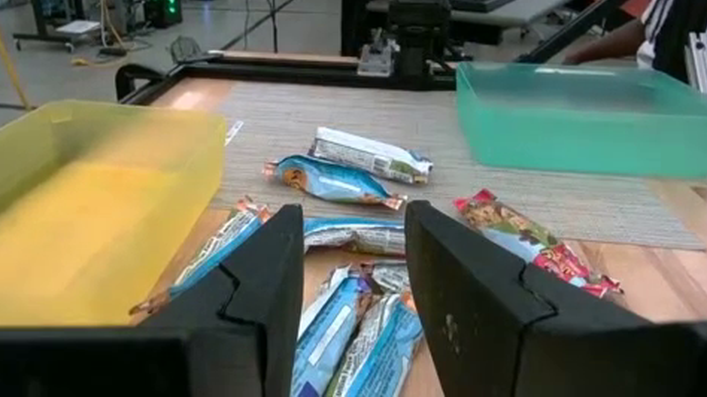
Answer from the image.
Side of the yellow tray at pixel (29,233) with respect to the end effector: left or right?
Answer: Left.
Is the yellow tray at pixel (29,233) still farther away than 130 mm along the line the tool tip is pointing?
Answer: Yes.
